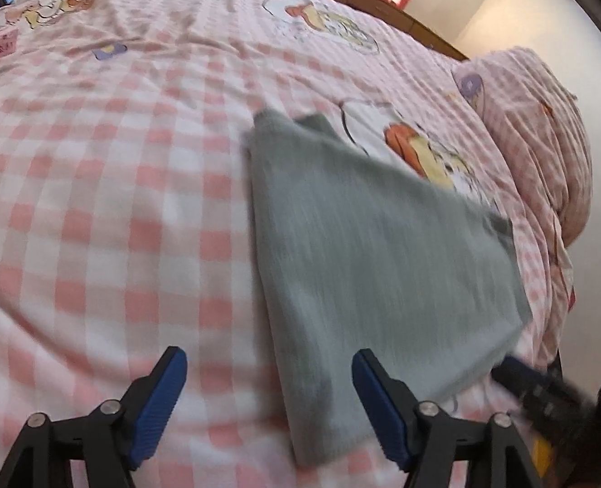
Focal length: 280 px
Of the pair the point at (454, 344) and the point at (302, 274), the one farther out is the point at (454, 344).
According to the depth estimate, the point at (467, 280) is twenty-one centimetres from the camera.
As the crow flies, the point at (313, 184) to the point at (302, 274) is five centimetres.
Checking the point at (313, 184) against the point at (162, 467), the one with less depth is the point at (162, 467).
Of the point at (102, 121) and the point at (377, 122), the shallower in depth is the point at (102, 121).
